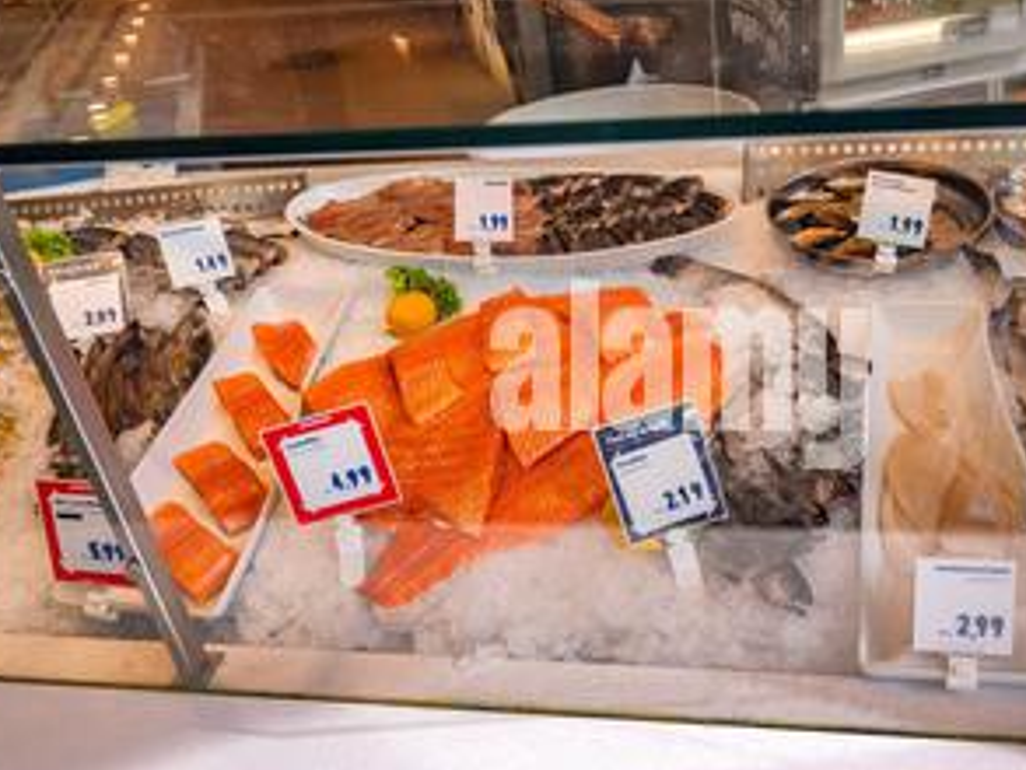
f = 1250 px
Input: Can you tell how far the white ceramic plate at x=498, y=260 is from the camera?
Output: 5.3 ft
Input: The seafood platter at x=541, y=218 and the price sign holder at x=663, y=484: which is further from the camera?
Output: The seafood platter
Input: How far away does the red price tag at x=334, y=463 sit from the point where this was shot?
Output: 3.9 ft
